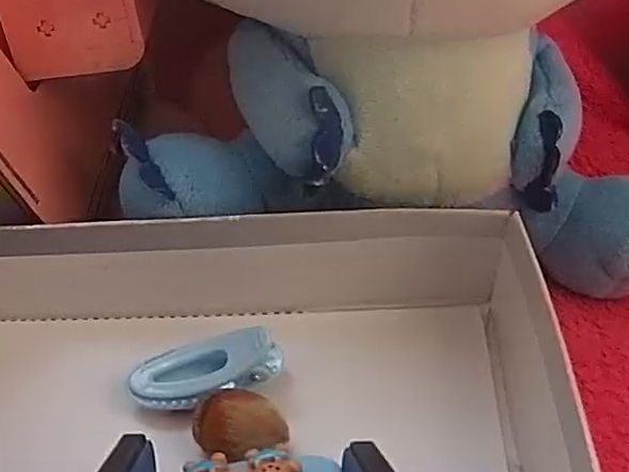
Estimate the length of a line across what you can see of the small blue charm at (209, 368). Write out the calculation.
Physical span ≈ 3.8 cm
Edges: (133, 397), (276, 343)
Apparent span = sqrt((276 - 133)^2 + (397 - 343)^2) = 153 px
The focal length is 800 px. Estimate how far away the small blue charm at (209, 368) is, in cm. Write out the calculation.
Distance = focal length * physical span / apparent span = 800 * 3.8 / 153 = 19.9 cm
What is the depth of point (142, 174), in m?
0.205
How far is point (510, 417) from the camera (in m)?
0.184
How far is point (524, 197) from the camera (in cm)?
20.3
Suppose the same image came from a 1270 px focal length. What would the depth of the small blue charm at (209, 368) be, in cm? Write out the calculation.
Distance = focal length * physical span / apparent span = 1270 * 3.8 / 153 = 31.5 cm
